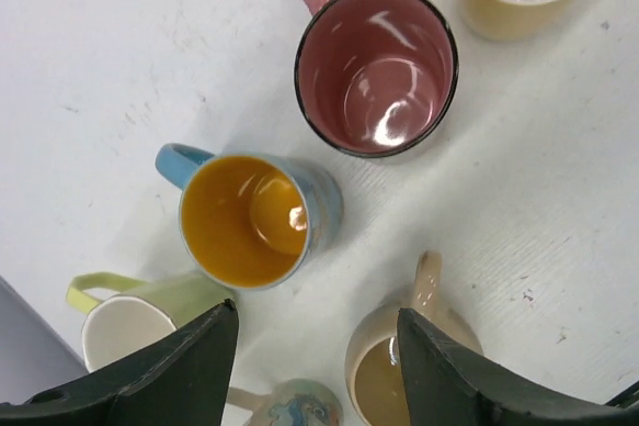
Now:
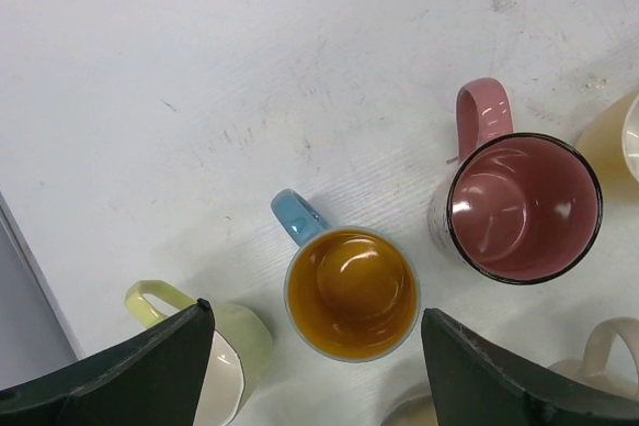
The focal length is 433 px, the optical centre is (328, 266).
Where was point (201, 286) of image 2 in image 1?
[159, 269]
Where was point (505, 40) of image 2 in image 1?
out of view
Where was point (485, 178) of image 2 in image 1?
[377, 64]
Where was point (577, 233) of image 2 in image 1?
[447, 77]
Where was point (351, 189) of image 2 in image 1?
[256, 126]
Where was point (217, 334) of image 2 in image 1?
[141, 301]
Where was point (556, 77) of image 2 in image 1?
out of view
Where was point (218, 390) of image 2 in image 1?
hidden
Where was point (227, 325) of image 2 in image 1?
[159, 291]
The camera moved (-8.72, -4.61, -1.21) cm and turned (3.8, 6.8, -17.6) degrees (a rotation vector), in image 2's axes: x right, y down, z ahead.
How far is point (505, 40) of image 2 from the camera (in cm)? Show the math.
In image 1: out of view, so can't triangulate
Depth by eye ≈ 34.6 cm
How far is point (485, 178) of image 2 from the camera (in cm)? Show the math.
In image 1: (377, 64)
Lens distortion: small
Corrected for the turn = (377, 64) rotated by (-3.8, -6.8, 17.6) degrees = (378, 115)
Shift in x = 378 - 485 = -107 px
Pixels from centre = 378 - 328 = 50 px
Depth = (focal length * move right - pixels from centre * move ahead) / shift = (433 * (-8.72) - 50 * (-1.21)) / (-107) = (-3775.76 - (-60.5)) / (-107) = -3715.26 / (-107) = 34.7 cm
